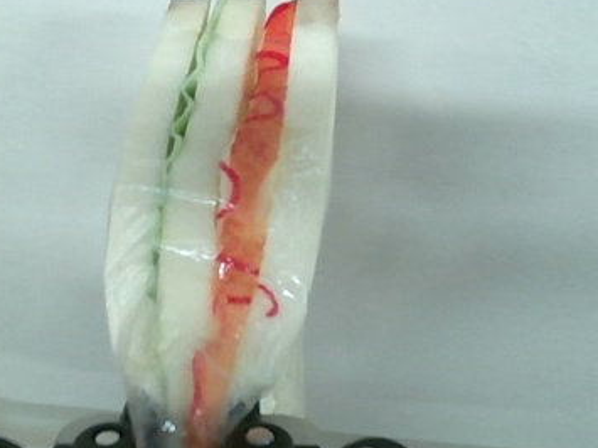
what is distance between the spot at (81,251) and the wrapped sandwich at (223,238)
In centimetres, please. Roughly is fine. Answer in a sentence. A string stretched from the spot at (81,251) to the wrapped sandwich at (223,238) would measure 14 centimetres.
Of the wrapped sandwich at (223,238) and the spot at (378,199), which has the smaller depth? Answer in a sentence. When the wrapped sandwich at (223,238) and the spot at (378,199) are compared by distance to the camera, the closer is the wrapped sandwich at (223,238).
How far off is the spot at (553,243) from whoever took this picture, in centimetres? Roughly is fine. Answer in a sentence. Relative to the camera, the spot at (553,243) sits at a depth of 28 centimetres.
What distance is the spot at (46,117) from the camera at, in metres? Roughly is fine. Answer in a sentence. The spot at (46,117) has a depth from the camera of 0.25 metres.
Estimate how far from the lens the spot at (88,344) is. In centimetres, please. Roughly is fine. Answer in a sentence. The estimated depth of the spot at (88,344) from the camera is 29 centimetres.
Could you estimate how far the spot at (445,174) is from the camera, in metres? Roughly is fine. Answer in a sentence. Seen from the camera, the spot at (445,174) lies at a depth of 0.26 metres.
